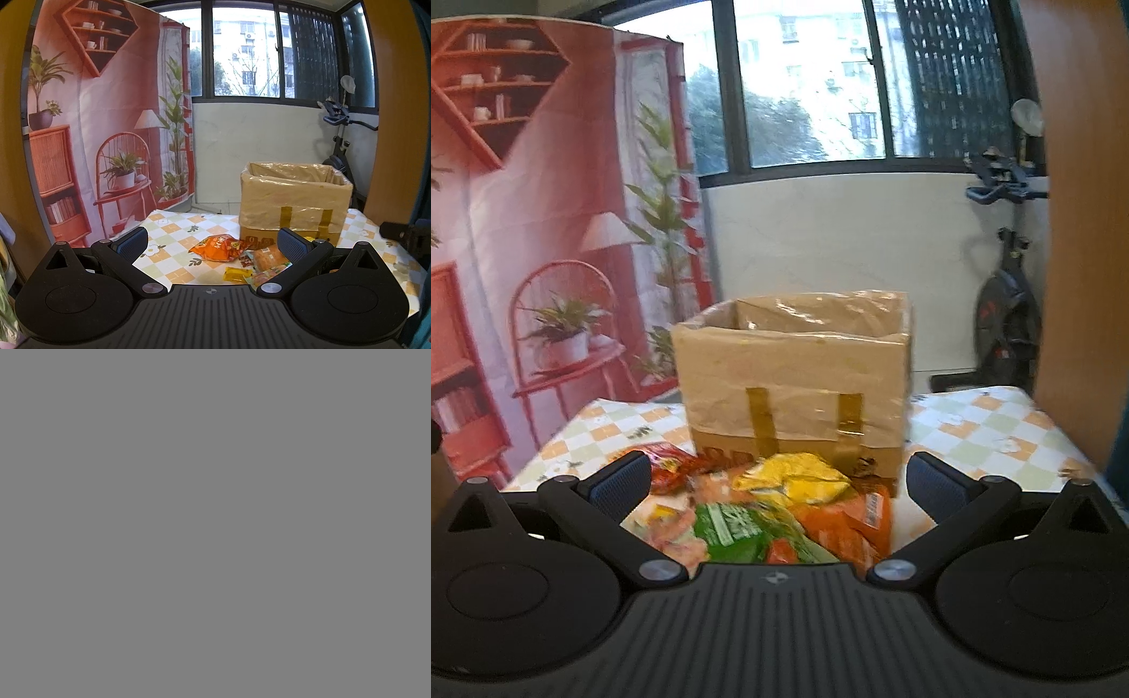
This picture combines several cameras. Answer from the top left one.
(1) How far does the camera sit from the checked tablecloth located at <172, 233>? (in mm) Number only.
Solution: 615
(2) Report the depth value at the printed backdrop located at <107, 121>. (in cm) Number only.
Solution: 95.1
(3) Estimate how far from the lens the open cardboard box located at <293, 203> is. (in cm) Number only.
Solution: 42.5
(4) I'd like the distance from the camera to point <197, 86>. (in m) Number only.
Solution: 1.865
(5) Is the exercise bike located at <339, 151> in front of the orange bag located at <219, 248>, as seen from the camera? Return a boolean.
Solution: false
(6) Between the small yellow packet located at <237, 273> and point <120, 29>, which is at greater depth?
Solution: point <120, 29>
